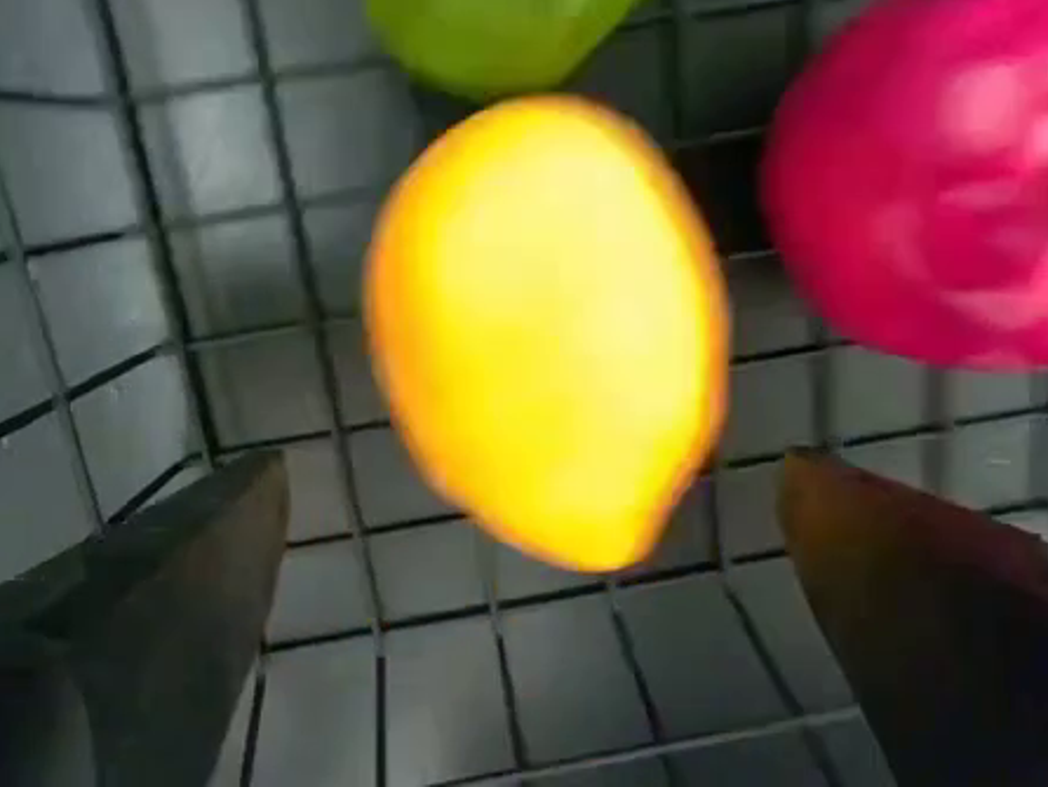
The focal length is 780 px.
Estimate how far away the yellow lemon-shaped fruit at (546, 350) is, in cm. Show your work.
True size ≈ 8.0 cm
Edge pixels: (546, 97), (546, 562)
Size in the image = 562 - 97 = 465 px
Distance = focal length × true size / size in the image = 780 × 8.0 / 465 = 13.4 cm
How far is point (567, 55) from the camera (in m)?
0.13
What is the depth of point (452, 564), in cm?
18.7
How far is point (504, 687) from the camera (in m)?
0.18
